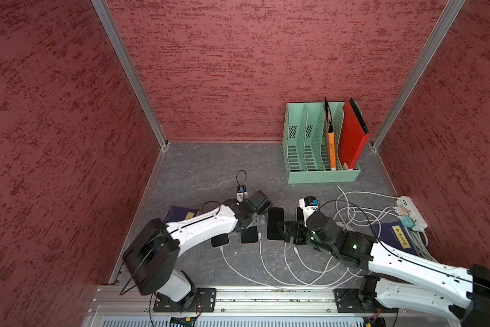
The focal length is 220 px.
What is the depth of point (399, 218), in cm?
93.2
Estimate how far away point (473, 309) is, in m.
0.405
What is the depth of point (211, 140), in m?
1.262
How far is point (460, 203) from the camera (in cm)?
75.4
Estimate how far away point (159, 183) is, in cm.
106.7
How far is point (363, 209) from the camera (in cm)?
96.7
